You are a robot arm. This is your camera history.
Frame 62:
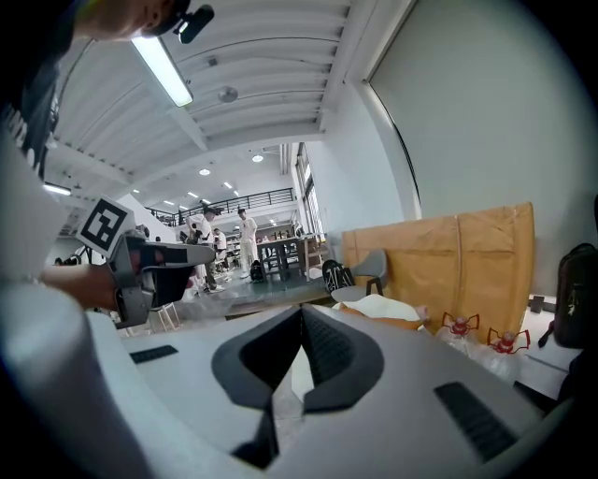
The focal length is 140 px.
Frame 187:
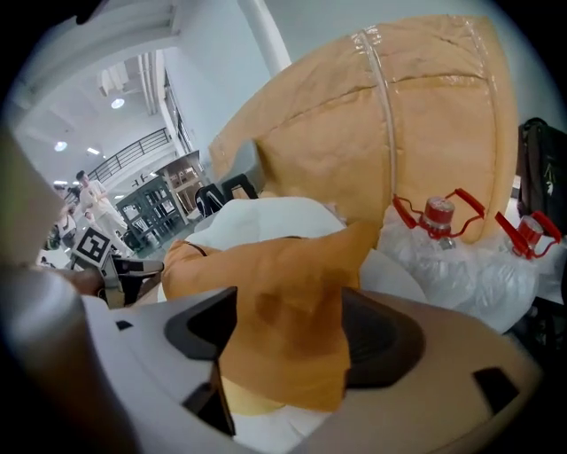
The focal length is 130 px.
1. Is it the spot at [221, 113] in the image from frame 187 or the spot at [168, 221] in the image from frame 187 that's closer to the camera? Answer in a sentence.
Comparing how far the spot at [221, 113] in the image from frame 187 and the spot at [168, 221] in the image from frame 187 are from the camera, the nearer is the spot at [221, 113] in the image from frame 187.
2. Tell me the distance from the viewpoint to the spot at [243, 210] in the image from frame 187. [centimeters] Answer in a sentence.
The camera sees the spot at [243, 210] in the image from frame 187 at a depth of 36 centimeters.
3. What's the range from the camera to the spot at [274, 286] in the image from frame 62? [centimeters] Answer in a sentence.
The range from the camera to the spot at [274, 286] in the image from frame 62 is 228 centimeters.
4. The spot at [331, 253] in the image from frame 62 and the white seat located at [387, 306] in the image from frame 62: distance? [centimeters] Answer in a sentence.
The spot at [331, 253] in the image from frame 62 and the white seat located at [387, 306] in the image from frame 62 are 153 centimeters apart.
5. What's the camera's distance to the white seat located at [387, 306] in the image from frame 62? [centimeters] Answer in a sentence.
The white seat located at [387, 306] in the image from frame 62 is at a depth of 72 centimeters.
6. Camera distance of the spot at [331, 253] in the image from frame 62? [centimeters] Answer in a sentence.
By my estimate, the spot at [331, 253] in the image from frame 62 is 225 centimeters from the camera.
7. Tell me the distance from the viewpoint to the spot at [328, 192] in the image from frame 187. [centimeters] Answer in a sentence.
The camera sees the spot at [328, 192] in the image from frame 187 at a depth of 59 centimeters.
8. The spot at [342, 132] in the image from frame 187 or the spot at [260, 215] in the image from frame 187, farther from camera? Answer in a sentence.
Of the spot at [342, 132] in the image from frame 187 and the spot at [260, 215] in the image from frame 187, the more remote from the camera is the spot at [342, 132] in the image from frame 187.
